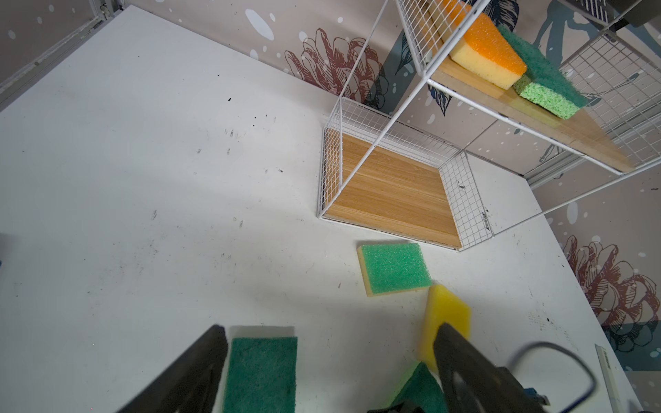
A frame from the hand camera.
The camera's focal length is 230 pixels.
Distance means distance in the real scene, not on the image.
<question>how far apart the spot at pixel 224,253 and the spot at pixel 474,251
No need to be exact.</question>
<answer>48 cm</answer>
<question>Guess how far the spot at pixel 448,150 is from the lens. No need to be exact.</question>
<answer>65 cm</answer>
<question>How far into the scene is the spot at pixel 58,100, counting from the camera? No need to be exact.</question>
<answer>30 cm</answer>
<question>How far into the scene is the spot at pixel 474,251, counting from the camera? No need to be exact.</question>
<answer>49 cm</answer>
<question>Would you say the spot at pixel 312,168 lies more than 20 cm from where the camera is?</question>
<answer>yep</answer>
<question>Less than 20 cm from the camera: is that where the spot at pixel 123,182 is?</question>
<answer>nope</answer>
